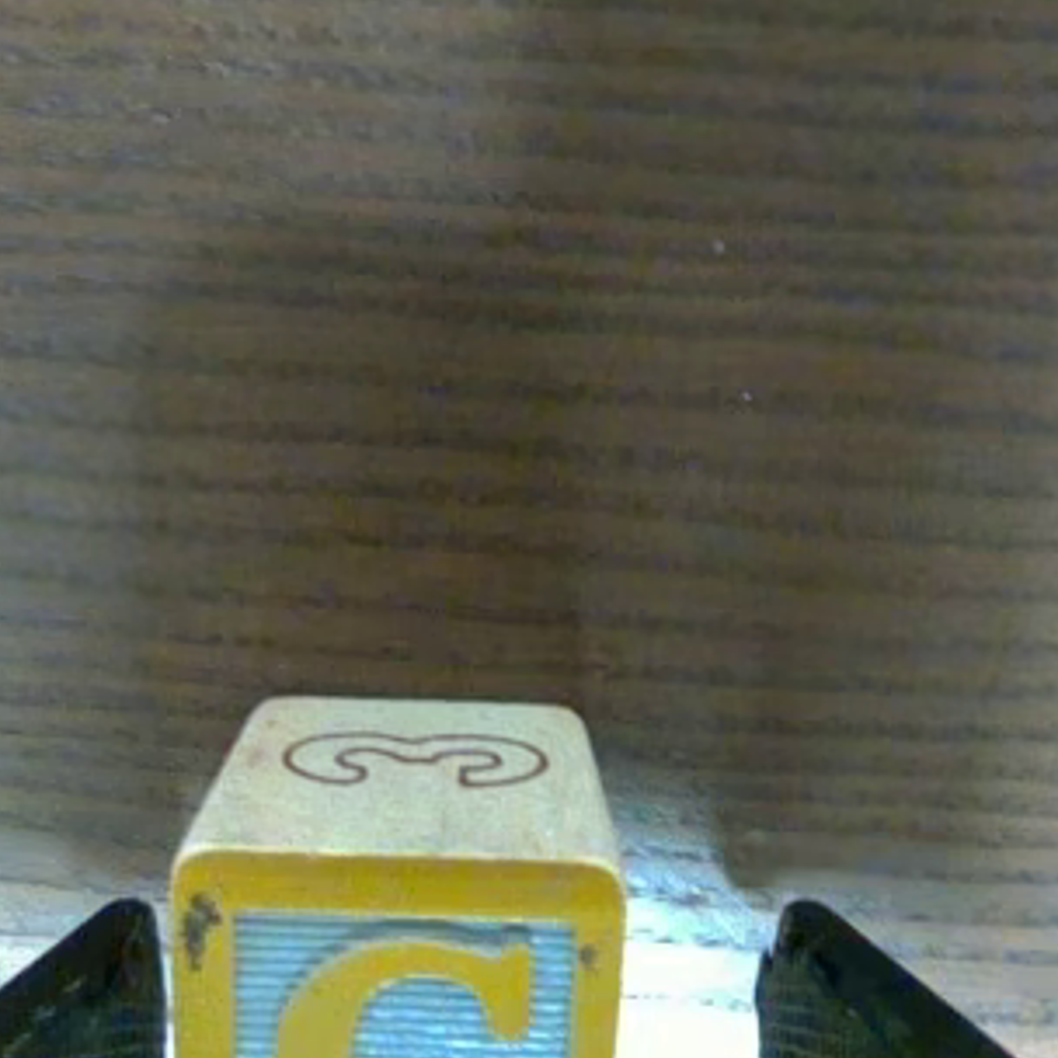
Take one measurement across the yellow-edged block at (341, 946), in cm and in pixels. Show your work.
Physical size ≈ 2.9 cm
Edge pixels: (175, 946), (621, 946)
Apparent size = 621 - 175 = 446 px
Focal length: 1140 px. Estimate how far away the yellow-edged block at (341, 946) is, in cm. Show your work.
Depth = focal length · physical size / apparent size = 1140 · 2.9 / 446 = 7.4 cm
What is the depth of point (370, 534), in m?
0.098
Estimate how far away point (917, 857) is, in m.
0.104
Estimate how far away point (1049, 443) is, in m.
0.096
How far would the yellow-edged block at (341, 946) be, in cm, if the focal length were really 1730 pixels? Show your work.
Depth = focal length · physical size / apparent size = 1730 · 2.9 / 446 = 11.2 cm
